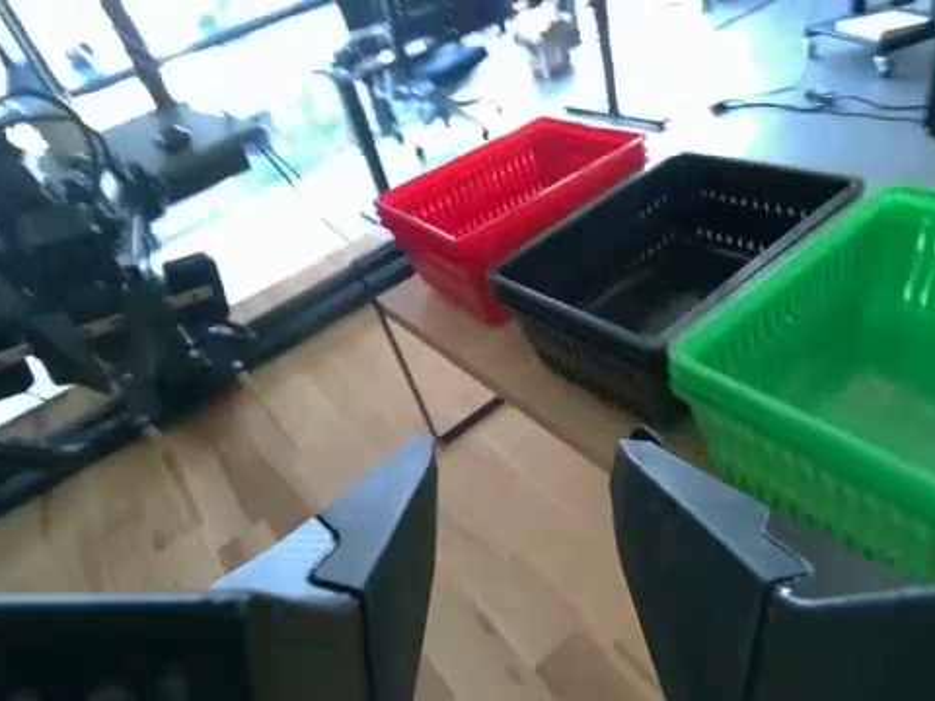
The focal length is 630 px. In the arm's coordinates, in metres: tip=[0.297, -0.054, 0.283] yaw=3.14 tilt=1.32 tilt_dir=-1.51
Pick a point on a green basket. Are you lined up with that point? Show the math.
Green basket: at (875, 376)
Where the gripper would land, going straight down: below the image
Gap right in the image ≈ 0.146 m
Gap up in the image ≈ 0.150 m
Image right, in the arm's axes = (cos(yaw), sin(yaw)) = (cos(3.14), sin(3.14)) = (-1.000, 0.002)
Image up, in the arm's axes = (-sin(yaw), cos(yaw)) = (-0.002, -1.000)
Move = gap right × image right + gap up × image up = 0.146 × (-1.000, 0.002) + 0.150 × (-0.002, -1.000) = (-0.146, -0.150) m
Target = tip + move = (0.297, -0.054) + (-0.146, -0.150) = (0.151, -0.204) m
Distance to move = √((-0.146)² + (-0.150)²) = 0.209 m
Lined up (within 0.02 m)? 0.209 ≥ 0.02, so no
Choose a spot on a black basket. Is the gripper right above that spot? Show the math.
Black basket: at (606, 285)
Where the gripper would land, going straight down: below the image
Gap right in the image ≈ 0.042 m
Gap up in the image ≈ 0.249 m
Image right, in the arm's axes = (cos(yaw), sin(yaw)) = (cos(3.14), sin(3.14)) = (-1.000, 0.002)
Image up, in the arm's axes = (-sin(yaw), cos(yaw)) = (-0.002, -1.000)
Move = gap right × image right + gap up × image up = 0.042 × (-1.000, 0.002) + 0.249 × (-0.002, -1.000) = (-0.042, -0.249) m
Target = tip + move = (0.297, -0.054) + (-0.042, -0.249) = (0.255, -0.303) m
Distance to move = √((-0.042)² + (-0.249)²) = 0.253 m
Lined up (within 0.02 m)? 0.253 ≥ 0.02, so no
